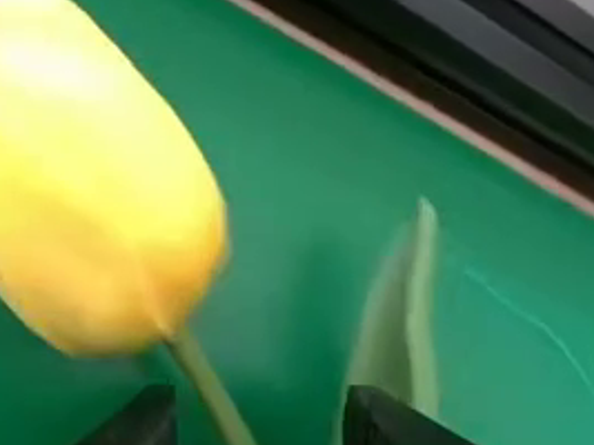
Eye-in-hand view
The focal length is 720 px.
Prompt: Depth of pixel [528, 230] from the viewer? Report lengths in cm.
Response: Roughly 15.9 centimetres from the viewpoint.

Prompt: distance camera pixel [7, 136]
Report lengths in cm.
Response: I'd say 7.9 centimetres.

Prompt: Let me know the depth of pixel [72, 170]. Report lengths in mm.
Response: Looks like 81 millimetres.

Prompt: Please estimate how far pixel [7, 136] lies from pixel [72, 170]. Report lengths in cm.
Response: Close to 0.8 centimetres.

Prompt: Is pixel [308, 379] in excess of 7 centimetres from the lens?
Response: Yep

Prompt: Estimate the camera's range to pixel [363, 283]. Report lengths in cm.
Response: It's 13.8 centimetres away.

